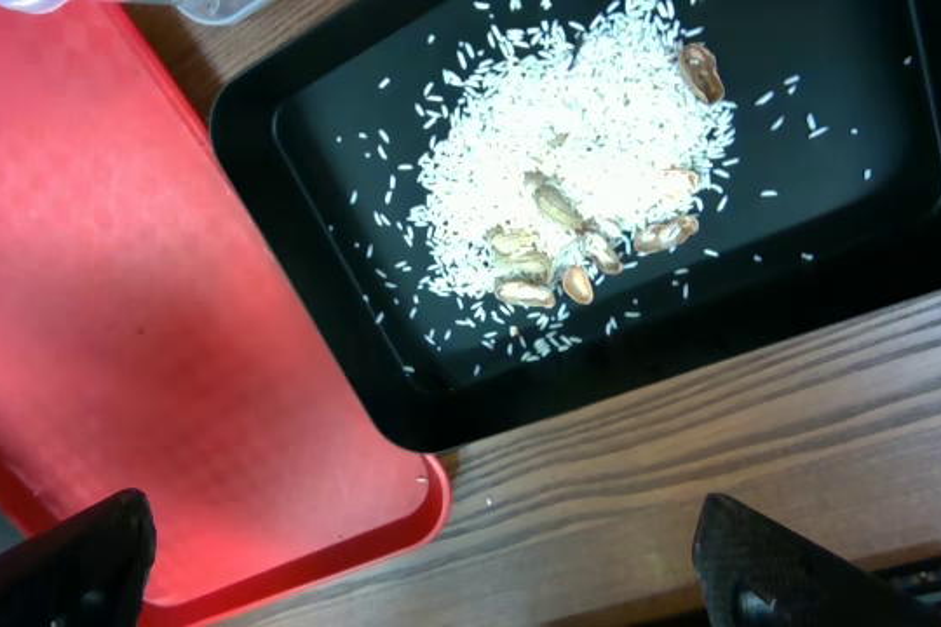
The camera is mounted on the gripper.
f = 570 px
What left-right and up-down translation of the end effector aligns it with the black tray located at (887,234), leaving depth alone?
(A) 19.3 centimeters right and 0.4 centimeters up (B) 19.3 centimeters left and 0.4 centimeters up
A
Looking down the gripper's axis, how far ahead of the tips is the black tray?
(A) 15.6 centimeters (B) 24.6 centimeters (C) 9.9 centimeters (D) 38.9 centimeters
A
